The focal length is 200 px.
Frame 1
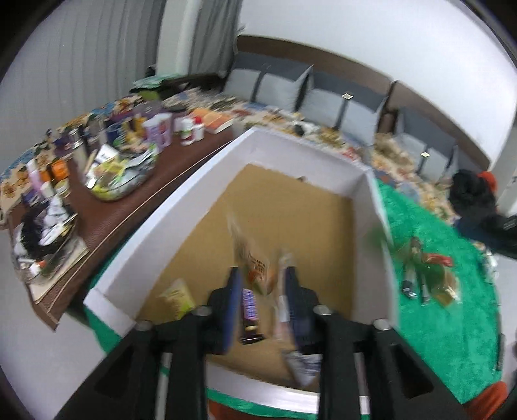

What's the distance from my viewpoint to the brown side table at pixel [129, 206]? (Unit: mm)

441 mm.

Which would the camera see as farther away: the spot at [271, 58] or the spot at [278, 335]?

The spot at [271, 58].

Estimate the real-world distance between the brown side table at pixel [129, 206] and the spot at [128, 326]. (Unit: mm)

406 mm.

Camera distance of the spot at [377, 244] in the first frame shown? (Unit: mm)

280 mm.

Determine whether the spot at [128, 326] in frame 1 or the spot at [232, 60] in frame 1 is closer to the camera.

The spot at [128, 326] in frame 1.

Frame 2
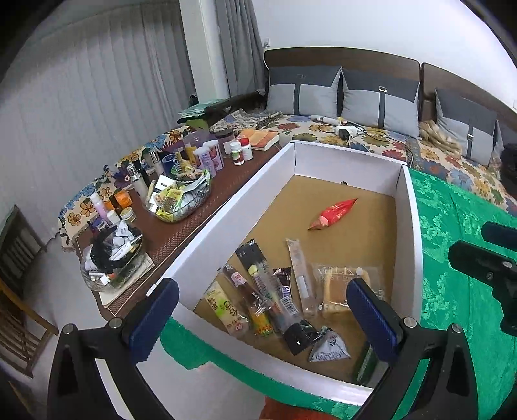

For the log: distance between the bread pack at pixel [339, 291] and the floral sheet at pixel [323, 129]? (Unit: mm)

1053 mm.

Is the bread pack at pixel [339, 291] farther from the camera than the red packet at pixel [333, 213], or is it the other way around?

The red packet.

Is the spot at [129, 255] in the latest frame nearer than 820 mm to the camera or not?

Yes.

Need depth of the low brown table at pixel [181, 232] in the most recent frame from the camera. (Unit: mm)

568 mm.

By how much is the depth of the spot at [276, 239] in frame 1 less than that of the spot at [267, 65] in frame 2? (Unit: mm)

985 mm.

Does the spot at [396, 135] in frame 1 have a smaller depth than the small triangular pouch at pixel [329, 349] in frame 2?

No.

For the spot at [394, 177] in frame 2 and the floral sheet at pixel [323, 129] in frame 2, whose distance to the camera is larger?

The floral sheet at pixel [323, 129] in frame 2.

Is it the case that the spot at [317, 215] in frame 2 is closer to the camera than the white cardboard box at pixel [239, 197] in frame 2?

No.

